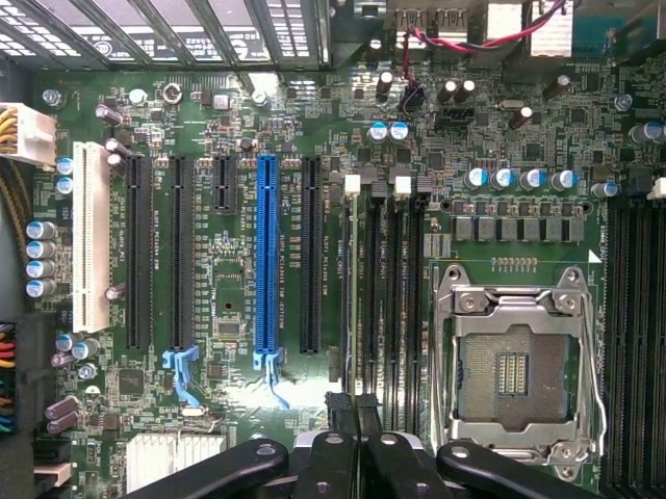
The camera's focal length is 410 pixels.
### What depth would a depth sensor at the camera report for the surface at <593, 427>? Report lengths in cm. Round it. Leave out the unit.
19

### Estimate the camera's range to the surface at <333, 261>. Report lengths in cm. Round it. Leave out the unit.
20

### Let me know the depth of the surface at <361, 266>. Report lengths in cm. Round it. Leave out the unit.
19

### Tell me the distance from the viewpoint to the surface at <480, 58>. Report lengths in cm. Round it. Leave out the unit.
18

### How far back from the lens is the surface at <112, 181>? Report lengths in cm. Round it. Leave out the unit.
20

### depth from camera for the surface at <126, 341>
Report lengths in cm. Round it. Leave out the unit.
19

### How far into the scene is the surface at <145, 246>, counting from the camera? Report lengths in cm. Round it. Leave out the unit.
19

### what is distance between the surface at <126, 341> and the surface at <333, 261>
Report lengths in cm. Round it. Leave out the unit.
10

